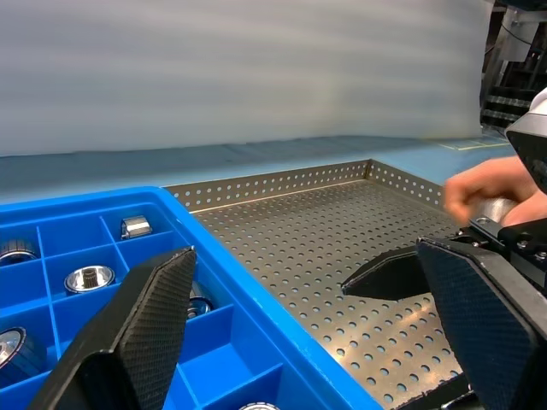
[INFO] the point at (259, 205) observed depth: 47.1 cm
[INFO] the point at (297, 341) observed depth: 18.2 cm
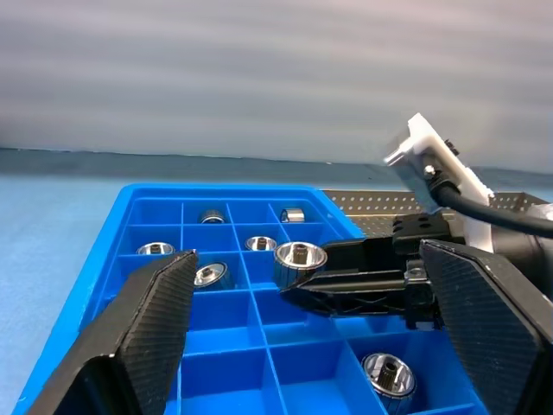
[INFO] the point at (415, 382) observed depth: 21.0 cm
[INFO] the point at (203, 213) observed depth: 38.3 cm
